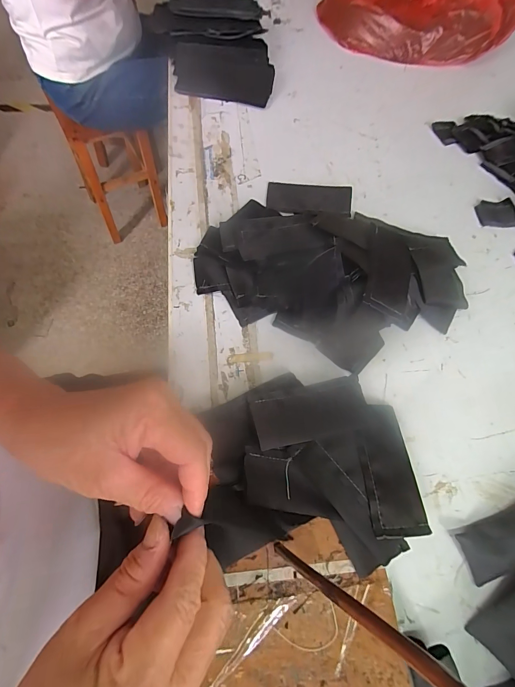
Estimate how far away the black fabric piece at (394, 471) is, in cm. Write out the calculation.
Opposite edges: (367, 405), (406, 538)
True size ≈ 12.9 cm
Apparent size = √((406 - 367)² + (538 - 405)²) = 139 px
Focal length ≈ 330 px
Depth = focal length · true size / apparent size = 330 · 12.9 / 139 = 30.6 cm
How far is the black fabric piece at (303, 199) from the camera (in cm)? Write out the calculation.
Opposite edges: (266, 196), (351, 202)
True size ≈ 11.8 cm
Apparent size = √((351 - 266)² + (202 - 196)²) = 85 px
Depth = focal length · true size / apparent size = 330 · 11.8 / 85 = 45.8 cm
